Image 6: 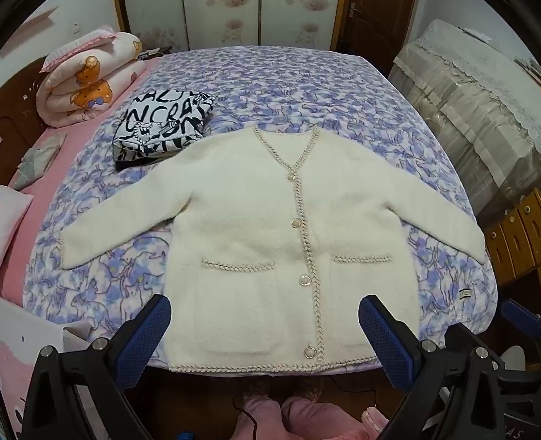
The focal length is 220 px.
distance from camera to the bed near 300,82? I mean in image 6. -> About 35.3in
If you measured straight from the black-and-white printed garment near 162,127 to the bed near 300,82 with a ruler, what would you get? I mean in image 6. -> About 26.1in
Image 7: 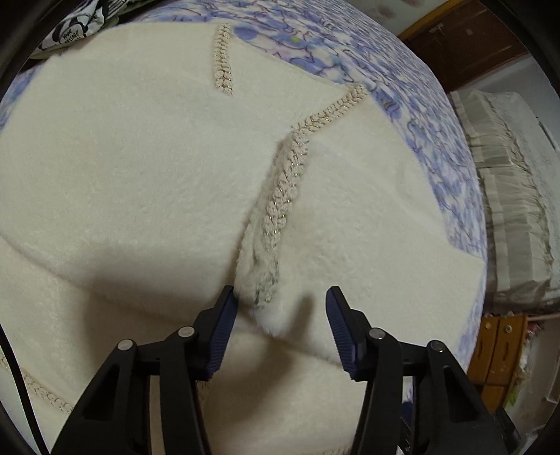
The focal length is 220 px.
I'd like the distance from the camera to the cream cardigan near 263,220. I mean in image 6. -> About 19.4in
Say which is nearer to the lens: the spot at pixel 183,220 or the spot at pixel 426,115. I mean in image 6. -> The spot at pixel 183,220
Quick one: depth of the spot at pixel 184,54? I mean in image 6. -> About 46.8in
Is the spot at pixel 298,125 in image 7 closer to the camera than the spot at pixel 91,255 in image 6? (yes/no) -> Yes
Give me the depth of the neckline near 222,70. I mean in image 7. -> About 6.0in
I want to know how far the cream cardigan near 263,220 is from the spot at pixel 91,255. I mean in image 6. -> About 17.5in
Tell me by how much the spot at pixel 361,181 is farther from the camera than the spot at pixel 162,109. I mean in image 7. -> About 2.5in
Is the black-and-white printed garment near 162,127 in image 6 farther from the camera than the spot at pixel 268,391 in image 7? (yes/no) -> Yes
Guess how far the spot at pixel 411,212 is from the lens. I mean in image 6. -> About 20.6in
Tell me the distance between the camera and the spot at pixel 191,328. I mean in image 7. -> About 3.0in
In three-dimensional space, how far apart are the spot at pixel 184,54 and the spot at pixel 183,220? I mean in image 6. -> About 56.8in
